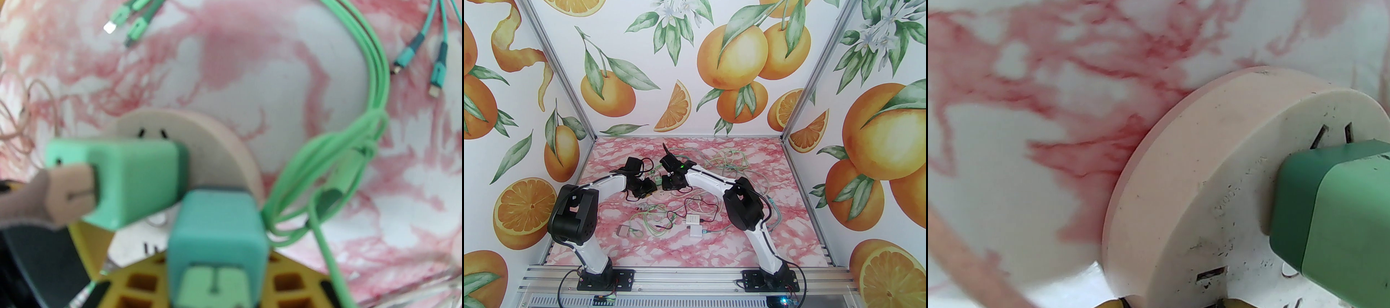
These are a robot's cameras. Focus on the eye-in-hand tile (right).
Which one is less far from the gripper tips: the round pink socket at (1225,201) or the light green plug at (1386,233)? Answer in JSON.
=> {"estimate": "round pink socket"}
